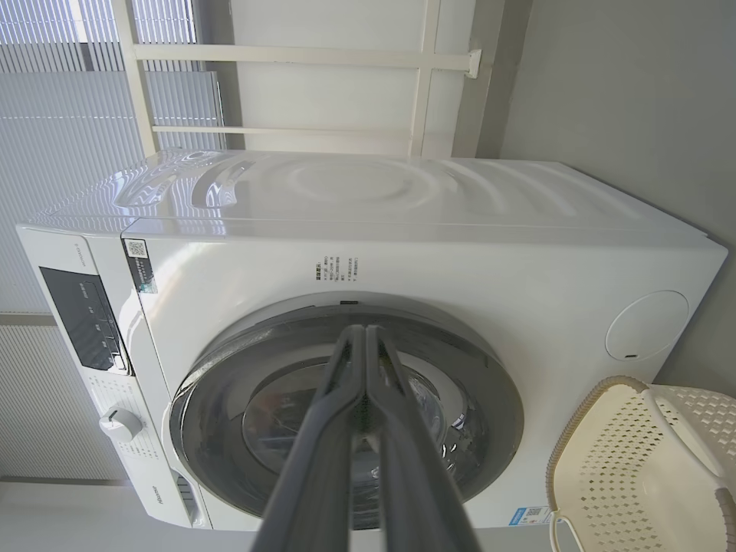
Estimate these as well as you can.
range to the point at 460,444 ... 506 millimetres
nearest to cam (the point at 516,70|the point at 595,518) ... The point at 595,518
estimated depth of the point at 467,185 ... 562 millimetres
depth of the point at 103,61 ... 993 millimetres
